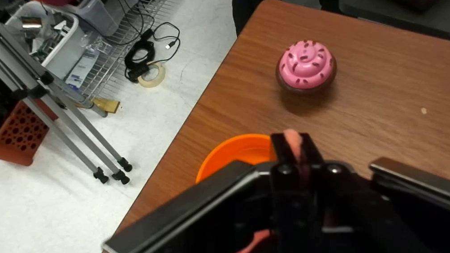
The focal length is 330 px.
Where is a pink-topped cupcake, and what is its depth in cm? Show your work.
Location: (306, 70)
Endpoints: (277, 66), (335, 66)
Span in the image = 335 - 277 = 58 px
True span ≈ 4.7 cm
Depth = focal length · true span / span in the image = 330 · 4.7 / 58 = 26.7 cm
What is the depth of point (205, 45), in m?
1.34
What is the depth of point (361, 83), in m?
0.29
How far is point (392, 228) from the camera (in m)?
0.09
